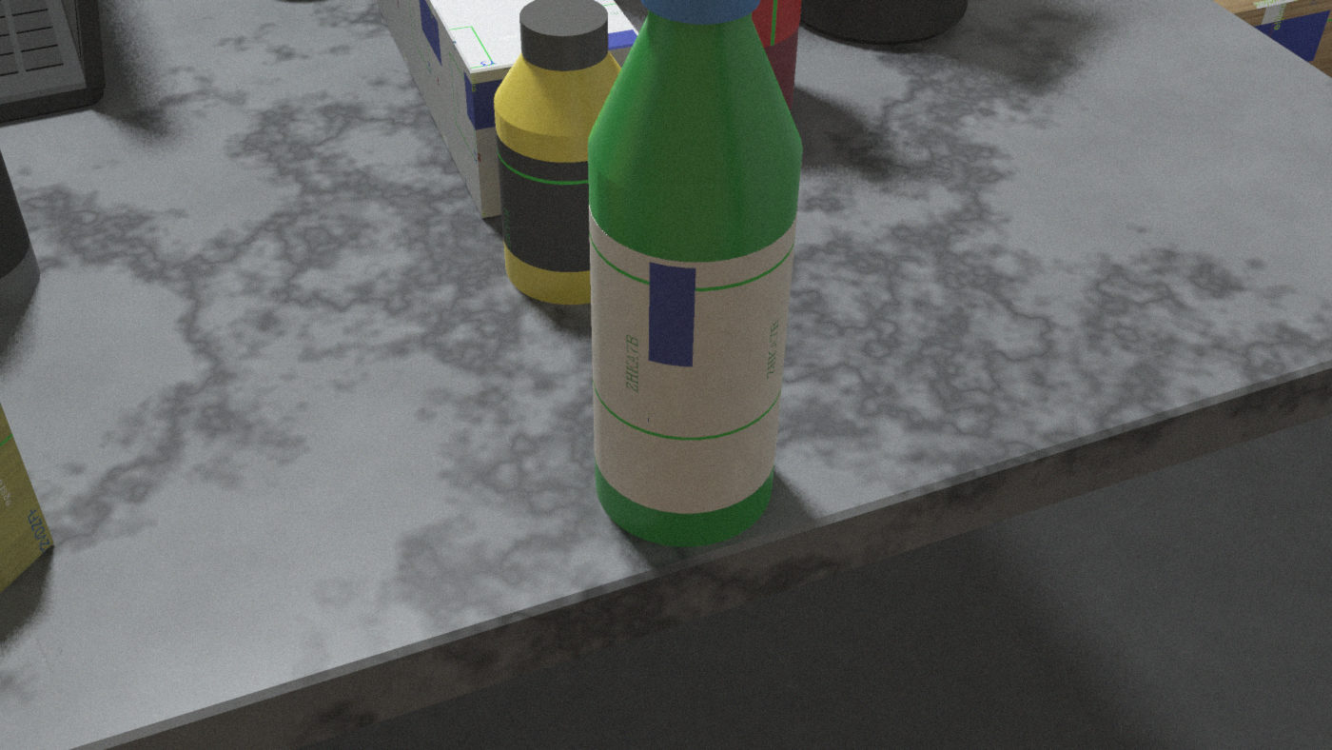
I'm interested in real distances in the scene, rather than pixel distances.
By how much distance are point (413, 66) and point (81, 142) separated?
14.6 centimetres

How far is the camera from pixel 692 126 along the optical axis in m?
0.358

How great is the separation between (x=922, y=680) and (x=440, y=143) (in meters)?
1.000

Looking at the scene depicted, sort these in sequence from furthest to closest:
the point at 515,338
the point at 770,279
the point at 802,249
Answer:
the point at 802,249 > the point at 515,338 > the point at 770,279

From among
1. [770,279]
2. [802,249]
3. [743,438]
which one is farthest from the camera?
[802,249]

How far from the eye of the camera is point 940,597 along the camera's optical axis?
1546mm

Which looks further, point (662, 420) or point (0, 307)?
point (0, 307)

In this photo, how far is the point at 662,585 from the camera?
0.443 meters

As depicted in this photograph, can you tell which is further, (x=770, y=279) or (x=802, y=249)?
(x=802, y=249)

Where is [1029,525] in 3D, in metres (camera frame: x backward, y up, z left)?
(-1.628, -0.170, -0.410)

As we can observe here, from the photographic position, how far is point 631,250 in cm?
37.9

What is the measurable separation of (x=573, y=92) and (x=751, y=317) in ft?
0.444

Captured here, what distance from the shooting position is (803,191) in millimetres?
598

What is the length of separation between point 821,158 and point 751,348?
0.236m

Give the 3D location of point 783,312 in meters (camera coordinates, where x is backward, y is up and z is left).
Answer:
(-0.408, 0.018, -0.033)

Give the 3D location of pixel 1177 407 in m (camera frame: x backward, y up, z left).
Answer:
(-0.499, -0.011, -0.177)

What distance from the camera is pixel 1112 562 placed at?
158.7 centimetres

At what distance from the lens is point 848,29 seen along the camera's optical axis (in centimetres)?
68.9

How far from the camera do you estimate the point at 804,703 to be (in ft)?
4.719

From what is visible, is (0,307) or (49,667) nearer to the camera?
(49,667)

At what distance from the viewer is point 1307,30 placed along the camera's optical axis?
2.164 m

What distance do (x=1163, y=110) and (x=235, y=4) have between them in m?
0.447

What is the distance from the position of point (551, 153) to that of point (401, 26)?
0.661 ft
